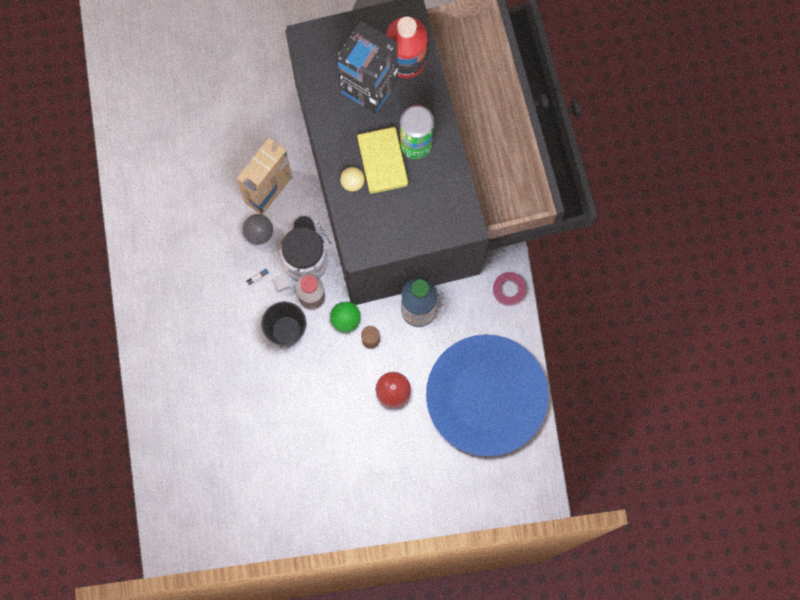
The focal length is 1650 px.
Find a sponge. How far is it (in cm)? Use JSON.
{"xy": [382, 160], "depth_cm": 273.3}
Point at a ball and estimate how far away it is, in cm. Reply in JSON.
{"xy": [345, 316], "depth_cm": 294.1}
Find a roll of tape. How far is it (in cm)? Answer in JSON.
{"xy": [513, 279], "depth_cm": 299.3}
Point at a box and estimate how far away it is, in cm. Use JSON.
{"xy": [265, 176], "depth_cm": 286.6}
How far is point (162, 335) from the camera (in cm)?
299.1
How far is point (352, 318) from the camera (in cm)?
294.4
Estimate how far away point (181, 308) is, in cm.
300.1
